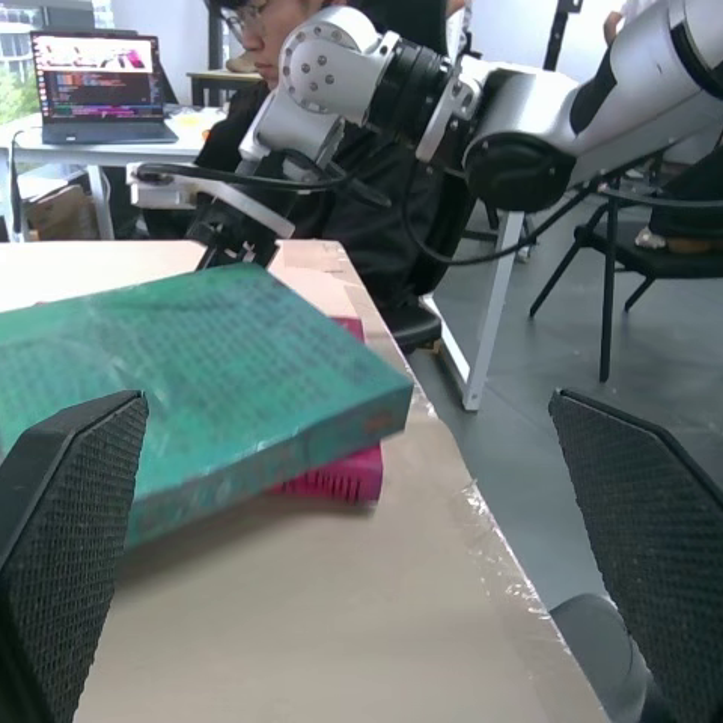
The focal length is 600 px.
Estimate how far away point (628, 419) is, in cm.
8.3
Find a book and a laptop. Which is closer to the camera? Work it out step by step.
Book: at (115, 378), depth ≈ 26.6 cm
Laptop: at (98, 76), depth ≈ 129.3 cm
Compare the depths: 26.6 < 129.3
Closer to the camera: book
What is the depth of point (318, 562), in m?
0.253
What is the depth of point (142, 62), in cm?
132.8
